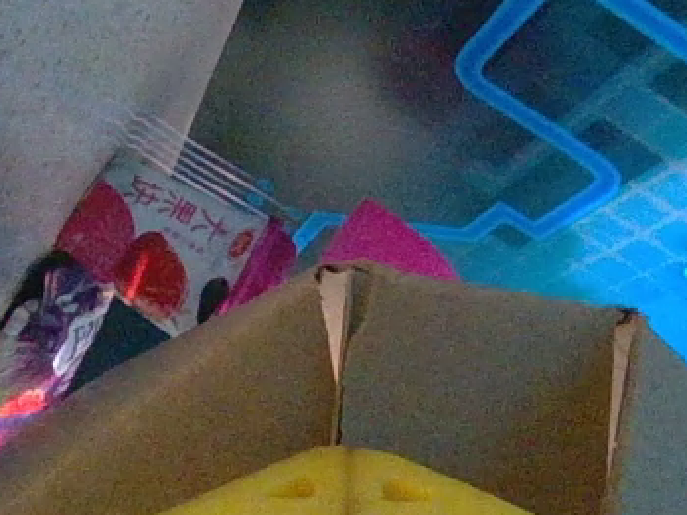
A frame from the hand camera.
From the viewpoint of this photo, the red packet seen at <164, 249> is 41 cm away.
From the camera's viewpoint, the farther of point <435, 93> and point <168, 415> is point <435, 93>.
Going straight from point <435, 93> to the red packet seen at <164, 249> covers 23 cm.
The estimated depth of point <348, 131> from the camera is 61 cm.
